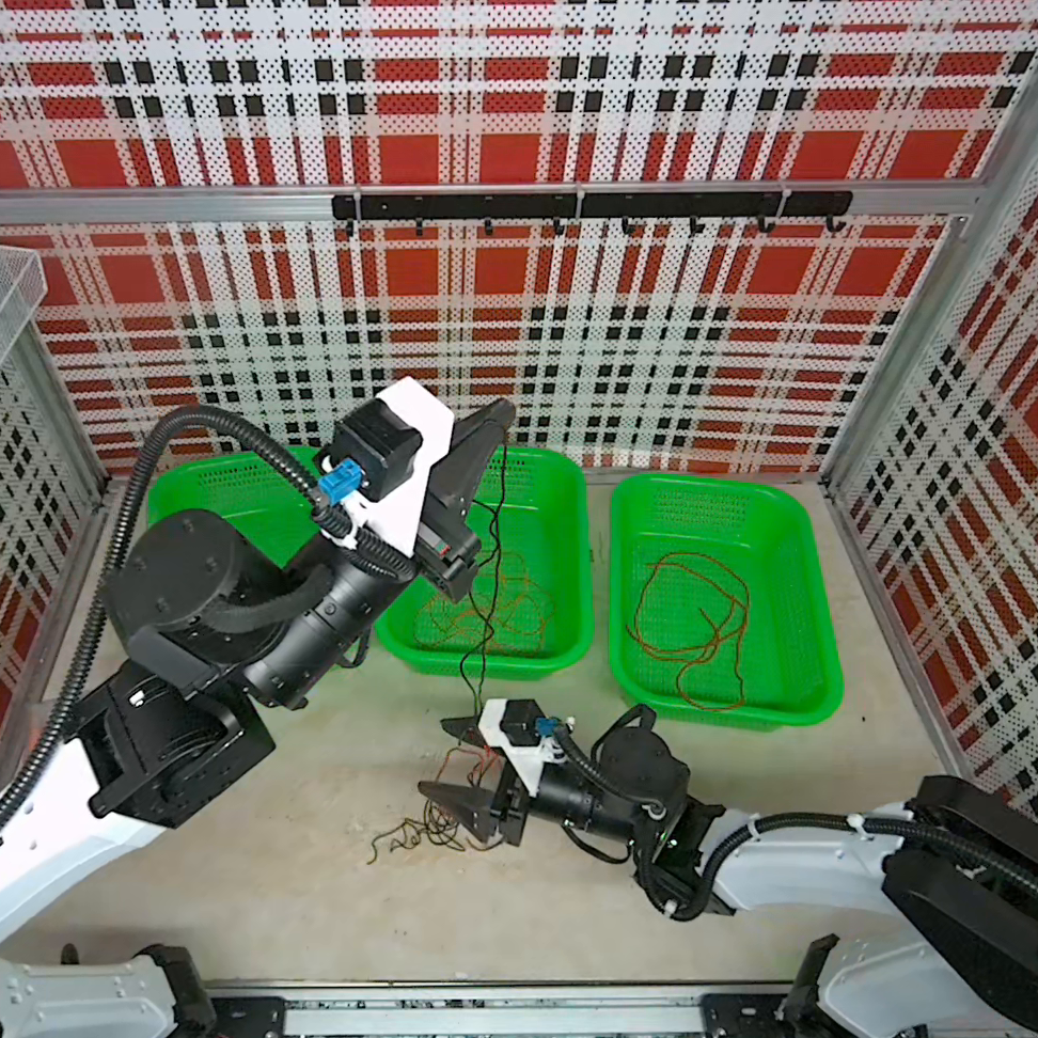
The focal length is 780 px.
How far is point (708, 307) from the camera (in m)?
1.055
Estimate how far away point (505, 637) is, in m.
1.045
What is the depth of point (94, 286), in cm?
101.4
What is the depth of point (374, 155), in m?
0.889
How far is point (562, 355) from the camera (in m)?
1.123
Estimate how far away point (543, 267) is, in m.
1.007
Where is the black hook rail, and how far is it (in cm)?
(421, 210), 89.7 cm
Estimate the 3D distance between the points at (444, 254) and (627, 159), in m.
0.239
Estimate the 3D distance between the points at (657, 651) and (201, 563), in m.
0.810
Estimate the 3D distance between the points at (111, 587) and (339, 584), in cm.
10.9
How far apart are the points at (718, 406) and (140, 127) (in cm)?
86.1
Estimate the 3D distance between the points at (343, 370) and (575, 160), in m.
0.421
